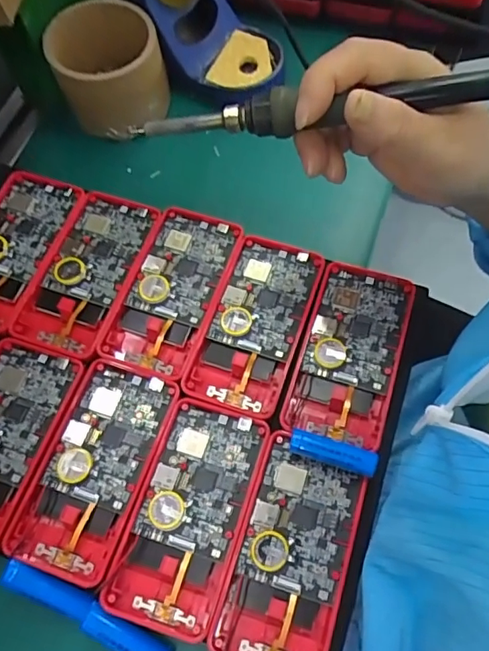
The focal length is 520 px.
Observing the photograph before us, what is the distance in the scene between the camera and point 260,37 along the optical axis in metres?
0.444

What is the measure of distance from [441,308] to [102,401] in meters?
0.417

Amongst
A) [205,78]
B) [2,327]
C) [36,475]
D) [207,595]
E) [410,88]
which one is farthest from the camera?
[205,78]

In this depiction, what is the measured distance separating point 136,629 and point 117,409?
12.3 centimetres

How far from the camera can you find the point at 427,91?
0.235 m

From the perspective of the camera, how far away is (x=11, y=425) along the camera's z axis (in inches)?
12.96

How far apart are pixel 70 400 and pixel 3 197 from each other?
6.82 inches

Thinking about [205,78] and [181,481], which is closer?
[181,481]

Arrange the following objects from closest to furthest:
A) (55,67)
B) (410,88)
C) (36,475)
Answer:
1. (410,88)
2. (36,475)
3. (55,67)

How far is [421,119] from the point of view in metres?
0.235

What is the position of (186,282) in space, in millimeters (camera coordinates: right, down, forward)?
(-40, -29, 359)

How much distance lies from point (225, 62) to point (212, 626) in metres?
0.411

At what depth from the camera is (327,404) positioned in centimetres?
32.5

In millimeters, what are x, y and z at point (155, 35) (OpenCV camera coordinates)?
(-68, -222, 400)

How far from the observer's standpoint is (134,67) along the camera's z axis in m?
0.389

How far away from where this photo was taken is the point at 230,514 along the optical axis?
29.8cm

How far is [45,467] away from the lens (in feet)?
1.042

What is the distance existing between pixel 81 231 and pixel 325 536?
266mm

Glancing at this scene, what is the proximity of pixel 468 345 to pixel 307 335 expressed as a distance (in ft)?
0.328

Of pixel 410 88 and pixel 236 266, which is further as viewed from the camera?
pixel 236 266

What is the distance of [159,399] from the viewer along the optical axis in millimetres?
329

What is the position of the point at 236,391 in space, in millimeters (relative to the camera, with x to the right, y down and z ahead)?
(-5, 42, 327)
